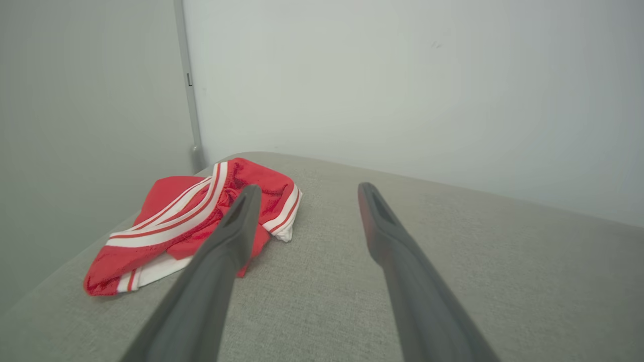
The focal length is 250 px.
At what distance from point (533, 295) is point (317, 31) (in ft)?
2.078

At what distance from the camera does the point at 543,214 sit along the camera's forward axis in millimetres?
402

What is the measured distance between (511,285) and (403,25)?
53.8 centimetres

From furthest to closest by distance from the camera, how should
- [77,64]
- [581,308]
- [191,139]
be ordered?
[191,139] → [77,64] → [581,308]

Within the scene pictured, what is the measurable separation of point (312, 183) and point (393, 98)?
33.9 centimetres

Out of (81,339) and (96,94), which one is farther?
(96,94)

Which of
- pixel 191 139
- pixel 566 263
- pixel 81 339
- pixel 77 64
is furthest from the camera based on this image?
pixel 191 139

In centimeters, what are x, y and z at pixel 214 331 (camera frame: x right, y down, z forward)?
(-2.7, 4.1, 6.2)

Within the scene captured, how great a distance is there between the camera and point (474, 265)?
0.280 meters

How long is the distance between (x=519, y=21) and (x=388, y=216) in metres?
0.648

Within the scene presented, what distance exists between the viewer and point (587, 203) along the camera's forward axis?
584 millimetres

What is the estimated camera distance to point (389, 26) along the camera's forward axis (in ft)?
1.810

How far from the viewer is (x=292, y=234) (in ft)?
0.996

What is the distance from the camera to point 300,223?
1.058 feet

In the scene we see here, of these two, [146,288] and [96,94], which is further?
[96,94]

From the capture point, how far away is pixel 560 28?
0.469 metres

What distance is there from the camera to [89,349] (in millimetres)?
186

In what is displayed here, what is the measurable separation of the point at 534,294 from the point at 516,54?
1.654 feet

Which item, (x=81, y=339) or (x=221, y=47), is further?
(x=221, y=47)

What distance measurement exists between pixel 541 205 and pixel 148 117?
0.901 meters

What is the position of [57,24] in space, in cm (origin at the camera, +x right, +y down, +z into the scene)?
(-47.7, -27.1, 41.2)

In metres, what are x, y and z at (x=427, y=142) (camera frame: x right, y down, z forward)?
(0.278, -0.082, 0.630)

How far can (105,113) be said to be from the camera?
0.529 metres
